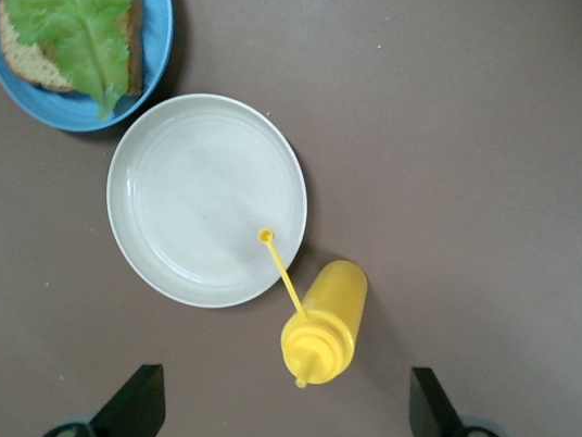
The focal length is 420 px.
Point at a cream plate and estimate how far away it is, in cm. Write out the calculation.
Position in the image: (203, 173)
Endpoints: (207, 95), (207, 307)
Span in the image = 307 − 95 = 212 px
Physical span ≈ 19.8 cm
Distance = focal length × physical span ÷ span in the image = 420 × 19.8 ÷ 212 = 39.2 cm
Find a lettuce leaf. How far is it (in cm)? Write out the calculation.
Position in the image: (68, 7)
Endpoints: (19, 39), (125, 39)
Span in the image = 125 − 19 = 106 px
Physical span ≈ 9.8 cm
Distance = focal length × physical span ÷ span in the image = 420 × 9.8 ÷ 106 = 38.8 cm
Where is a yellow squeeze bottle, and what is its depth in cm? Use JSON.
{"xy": [319, 335], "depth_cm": 25.9}
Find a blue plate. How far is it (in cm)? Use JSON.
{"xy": [68, 112], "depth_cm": 41.1}
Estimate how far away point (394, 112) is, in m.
0.37
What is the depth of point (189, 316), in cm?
44.0
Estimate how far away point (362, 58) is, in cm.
36.8
